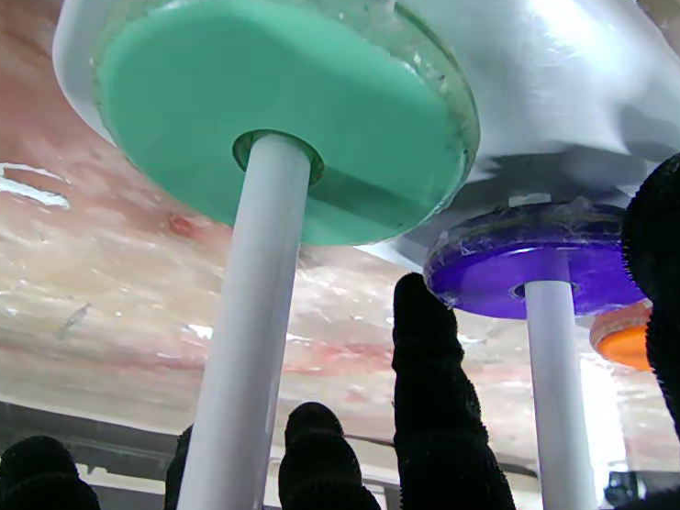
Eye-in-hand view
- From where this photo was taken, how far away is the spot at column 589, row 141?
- 9.7 centimetres
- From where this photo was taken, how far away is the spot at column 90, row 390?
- 51.0 centimetres
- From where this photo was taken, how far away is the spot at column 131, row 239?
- 17.7 centimetres
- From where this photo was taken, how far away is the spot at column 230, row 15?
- 7.1 centimetres
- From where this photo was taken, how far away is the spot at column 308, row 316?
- 24.1 centimetres
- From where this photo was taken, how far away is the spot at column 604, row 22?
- 7.6 centimetres
